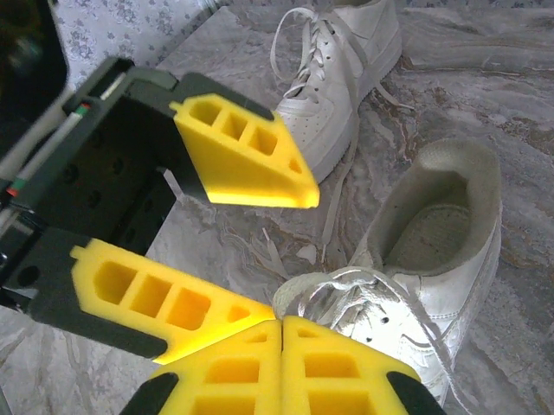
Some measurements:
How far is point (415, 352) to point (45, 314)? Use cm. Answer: Roughly 17.8 cm
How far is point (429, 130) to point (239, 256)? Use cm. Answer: Roughly 24.1 cm
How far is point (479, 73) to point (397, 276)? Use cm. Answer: Roughly 32.1 cm
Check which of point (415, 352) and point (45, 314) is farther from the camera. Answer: Point (415, 352)
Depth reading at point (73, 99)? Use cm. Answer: Roughly 12.8 cm
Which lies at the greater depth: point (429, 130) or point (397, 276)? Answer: Point (429, 130)
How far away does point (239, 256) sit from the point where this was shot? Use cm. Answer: Roughly 35.0 cm
